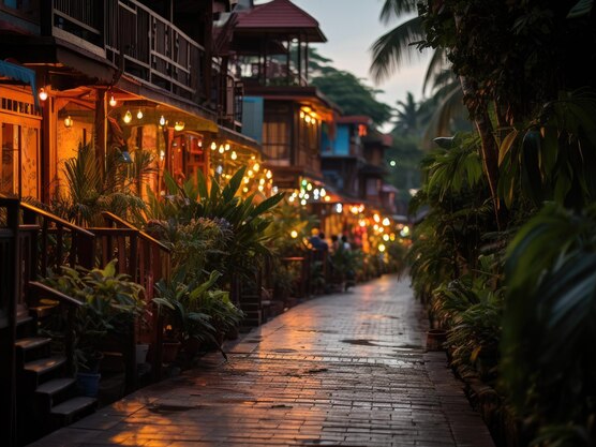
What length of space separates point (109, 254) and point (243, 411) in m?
3.32

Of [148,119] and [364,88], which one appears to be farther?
[364,88]

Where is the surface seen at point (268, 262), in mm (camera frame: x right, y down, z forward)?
(-613, 802, 23760)

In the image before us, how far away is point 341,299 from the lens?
31204 mm

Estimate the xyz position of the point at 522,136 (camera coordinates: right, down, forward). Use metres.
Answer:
(2.02, -0.78, 10.30)

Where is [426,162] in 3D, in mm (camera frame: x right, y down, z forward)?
(2017, -962, 18026)

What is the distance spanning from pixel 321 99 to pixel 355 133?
20.1 meters

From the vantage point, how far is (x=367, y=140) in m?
67.9

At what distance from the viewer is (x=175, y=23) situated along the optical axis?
25.2 metres

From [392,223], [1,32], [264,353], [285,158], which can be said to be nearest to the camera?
[1,32]

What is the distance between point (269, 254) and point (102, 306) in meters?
6.47

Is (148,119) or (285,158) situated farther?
(285,158)

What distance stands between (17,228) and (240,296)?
34.5 feet

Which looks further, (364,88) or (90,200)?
(364,88)

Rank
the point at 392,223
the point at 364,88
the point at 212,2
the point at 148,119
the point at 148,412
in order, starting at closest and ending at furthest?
the point at 148,412 < the point at 148,119 < the point at 212,2 < the point at 392,223 < the point at 364,88

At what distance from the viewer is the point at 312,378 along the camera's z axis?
1360cm

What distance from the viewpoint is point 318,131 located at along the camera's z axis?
47795 mm

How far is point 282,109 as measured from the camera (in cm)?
4165

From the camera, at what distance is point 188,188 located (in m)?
17.5

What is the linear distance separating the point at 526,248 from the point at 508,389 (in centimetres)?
78

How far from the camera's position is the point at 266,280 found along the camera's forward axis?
79.9ft

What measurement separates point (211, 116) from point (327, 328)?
4.85 m

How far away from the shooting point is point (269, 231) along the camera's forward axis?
68.1 ft
